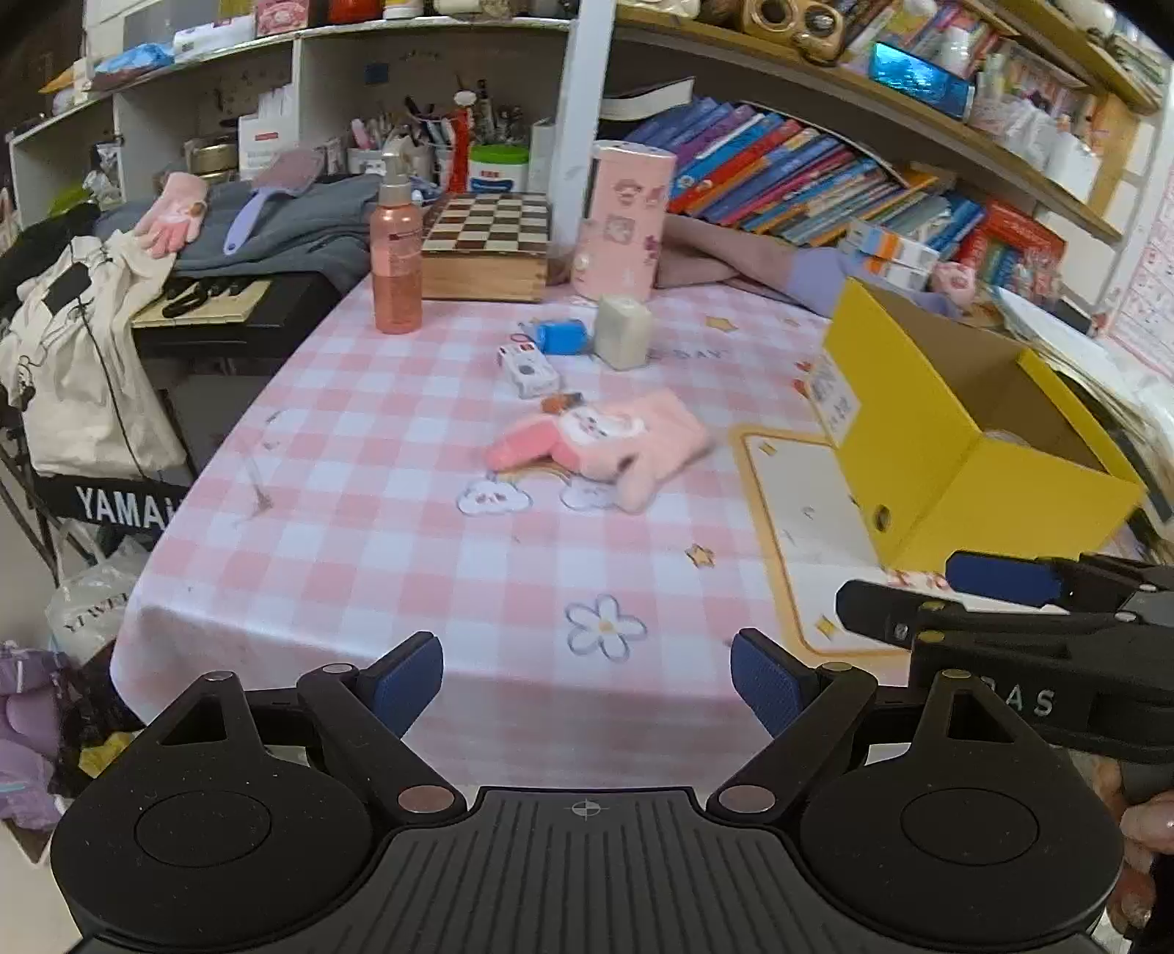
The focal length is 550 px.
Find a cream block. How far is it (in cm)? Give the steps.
Location: (622, 332)
Endpoints: (593, 333), (653, 333)
Apparent size = 653 - 593 = 60 px
Actual size: about 5.0 cm
Distance from the camera = focal length * actual size / apparent size = 550 * 5.0 / 60 = 45.8 cm
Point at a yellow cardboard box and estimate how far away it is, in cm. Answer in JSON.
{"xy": [946, 434], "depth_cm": 27.3}
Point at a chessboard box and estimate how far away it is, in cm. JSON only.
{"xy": [487, 245], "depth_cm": 50.0}
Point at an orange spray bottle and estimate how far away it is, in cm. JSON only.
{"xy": [394, 249], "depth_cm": 39.0}
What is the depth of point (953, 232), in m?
0.67
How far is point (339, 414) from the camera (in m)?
0.36
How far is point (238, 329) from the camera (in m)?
0.43
